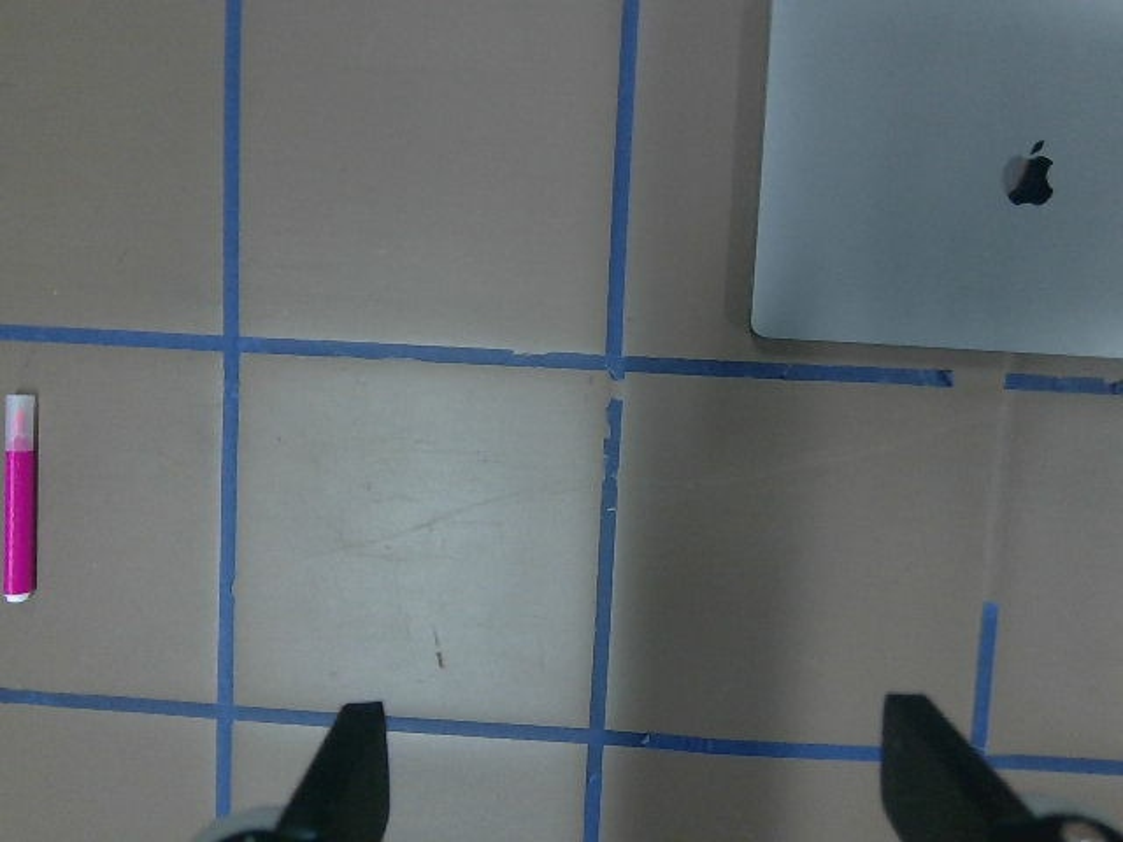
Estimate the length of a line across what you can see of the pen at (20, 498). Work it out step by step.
Actual size ≈ 13.1 cm
Edge pixels: (20, 395), (20, 600)
Size in pixels = 600 - 395 = 205 px
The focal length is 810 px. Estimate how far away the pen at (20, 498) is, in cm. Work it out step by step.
Depth = focal length * actual size / size in pixels = 810 * 13.1 / 205 = 51.8 cm
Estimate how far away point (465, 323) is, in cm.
50.2
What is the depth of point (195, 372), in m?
0.510
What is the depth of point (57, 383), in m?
0.513
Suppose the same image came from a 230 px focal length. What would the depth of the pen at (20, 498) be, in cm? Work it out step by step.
Depth = focal length * actual size / size in pixels = 230 * 13.1 / 205 = 14.7 cm
